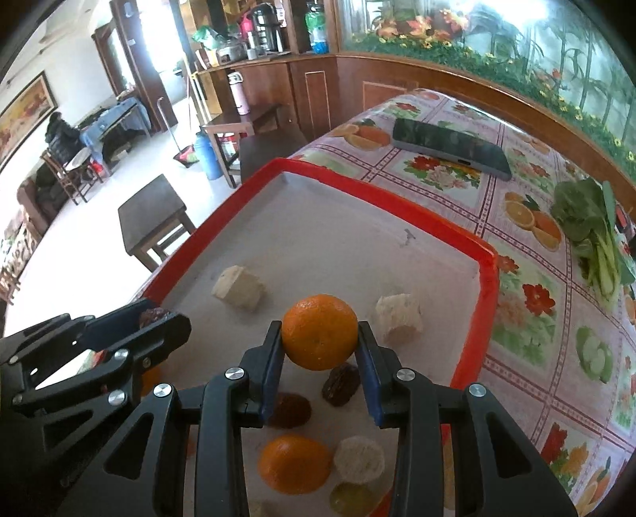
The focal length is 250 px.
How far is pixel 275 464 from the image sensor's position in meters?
0.09

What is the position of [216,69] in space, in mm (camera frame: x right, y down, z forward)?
(-627, -1226, 1074)

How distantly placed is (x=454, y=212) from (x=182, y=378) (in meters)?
0.26

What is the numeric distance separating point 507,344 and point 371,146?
247mm

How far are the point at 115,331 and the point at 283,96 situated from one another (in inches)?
53.21

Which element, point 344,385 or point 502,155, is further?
point 502,155

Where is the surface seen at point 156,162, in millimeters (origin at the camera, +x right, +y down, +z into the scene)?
(-1634, -1050, 1952)

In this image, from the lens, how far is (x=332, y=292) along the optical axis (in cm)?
16.3

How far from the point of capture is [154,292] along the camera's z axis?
0.15 metres

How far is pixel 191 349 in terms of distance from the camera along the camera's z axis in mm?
147

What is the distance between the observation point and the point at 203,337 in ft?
0.50

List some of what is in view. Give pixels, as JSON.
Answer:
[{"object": "tablecloth", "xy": [529, 318]}]

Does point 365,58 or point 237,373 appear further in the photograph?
point 365,58

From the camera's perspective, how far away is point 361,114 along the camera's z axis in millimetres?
320

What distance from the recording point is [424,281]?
162 mm

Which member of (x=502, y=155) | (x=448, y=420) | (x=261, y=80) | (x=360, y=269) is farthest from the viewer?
(x=261, y=80)

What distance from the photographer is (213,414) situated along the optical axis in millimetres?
57

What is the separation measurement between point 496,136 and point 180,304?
1.553 ft
